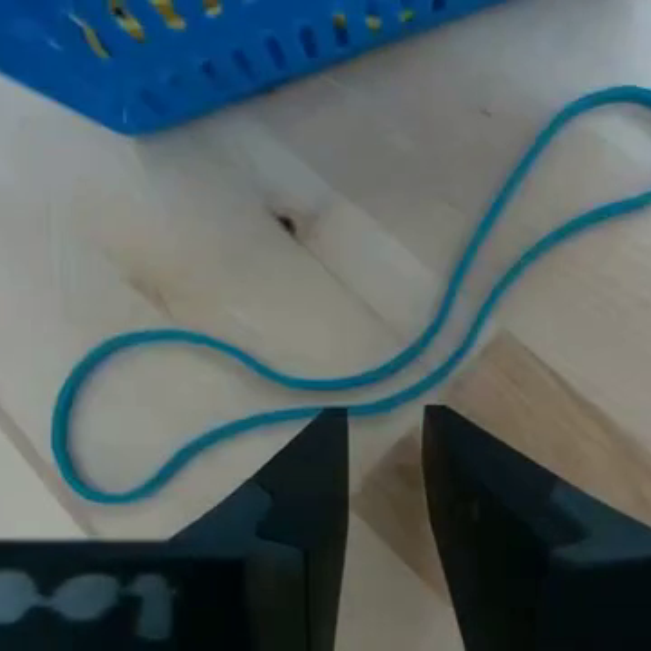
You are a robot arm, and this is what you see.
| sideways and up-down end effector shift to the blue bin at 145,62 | 4.6 cm to the left, then 6.6 cm up |
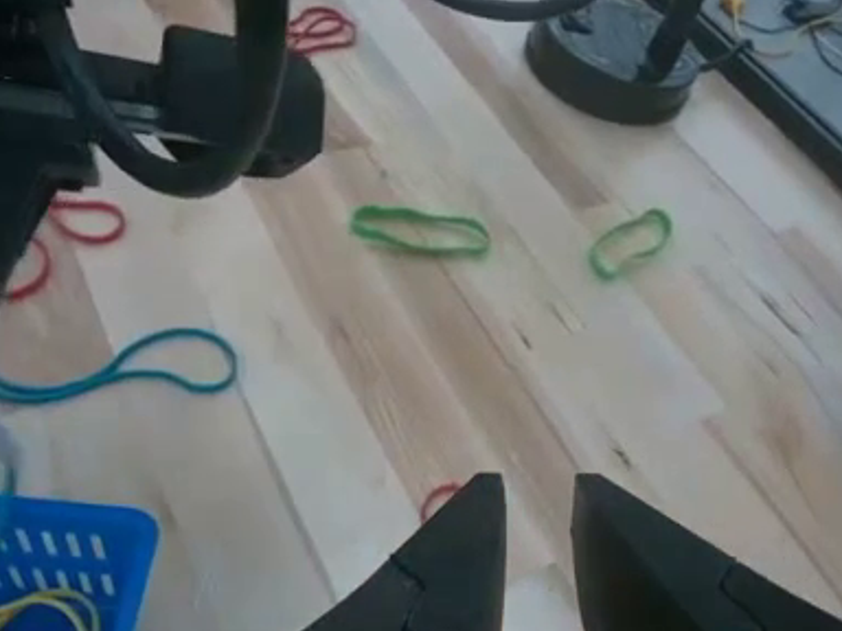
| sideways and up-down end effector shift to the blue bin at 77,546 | 13.1 cm to the left, then 6.8 cm down |
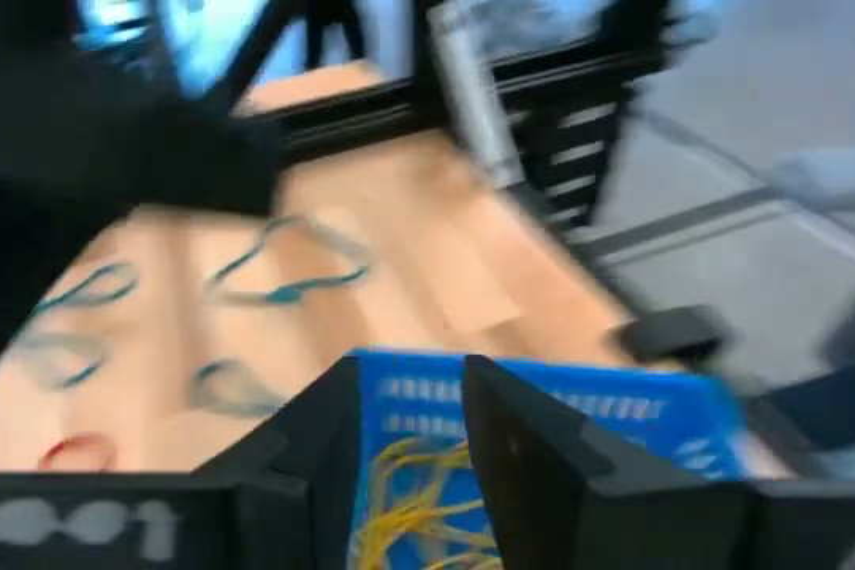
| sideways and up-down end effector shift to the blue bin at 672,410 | 11.4 cm to the right, then 6.3 cm down |
